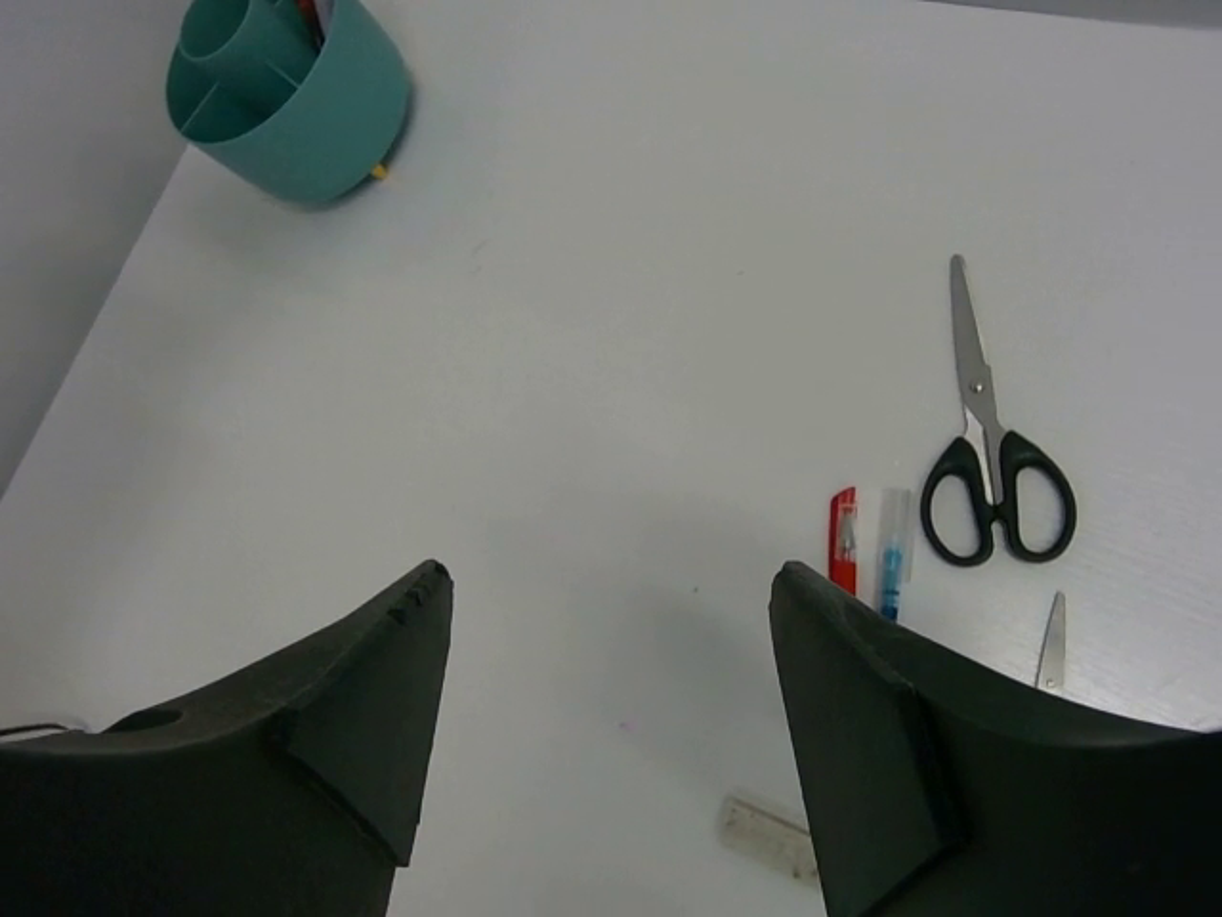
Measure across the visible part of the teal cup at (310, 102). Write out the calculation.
Real size: about 16.2 cm
Edge pixels: (167, 102), (409, 102)
Size in the image = 409 - 167 = 242 px
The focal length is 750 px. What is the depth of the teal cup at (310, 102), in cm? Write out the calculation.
Depth = focal length * real size / size in the image = 750 * 16.2 / 242 = 50.2 cm
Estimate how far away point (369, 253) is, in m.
0.533
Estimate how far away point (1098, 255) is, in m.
0.353
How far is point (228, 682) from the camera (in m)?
0.087
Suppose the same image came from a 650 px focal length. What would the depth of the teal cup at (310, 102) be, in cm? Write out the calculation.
Depth = focal length * real size / size in the image = 650 * 16.2 / 242 = 43.5 cm
